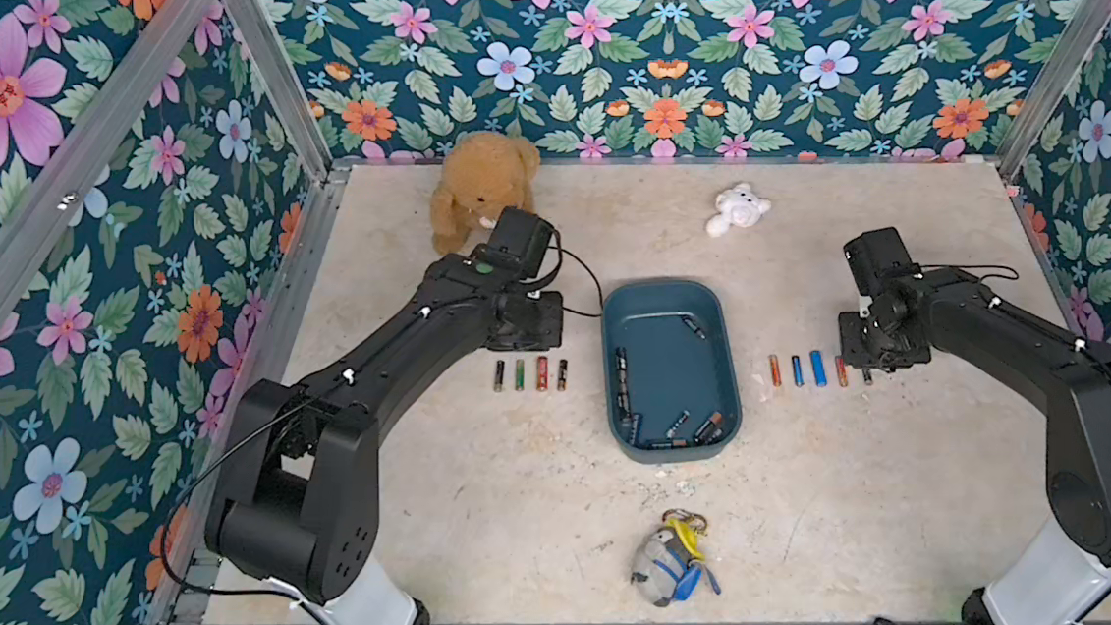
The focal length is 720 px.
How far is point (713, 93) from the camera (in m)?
1.16
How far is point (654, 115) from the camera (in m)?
1.20
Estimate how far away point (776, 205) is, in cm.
116.4
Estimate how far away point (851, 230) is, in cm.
114.2
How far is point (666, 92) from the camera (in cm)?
116.5
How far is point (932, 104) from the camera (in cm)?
118.1
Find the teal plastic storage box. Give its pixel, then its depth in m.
(672, 372), 0.975 m
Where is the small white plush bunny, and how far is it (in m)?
(737, 205), 1.119 m
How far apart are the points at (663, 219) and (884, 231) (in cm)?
42.6
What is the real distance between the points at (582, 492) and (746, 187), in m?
0.54
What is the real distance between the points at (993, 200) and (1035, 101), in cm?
16.9
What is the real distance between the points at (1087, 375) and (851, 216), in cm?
67.6
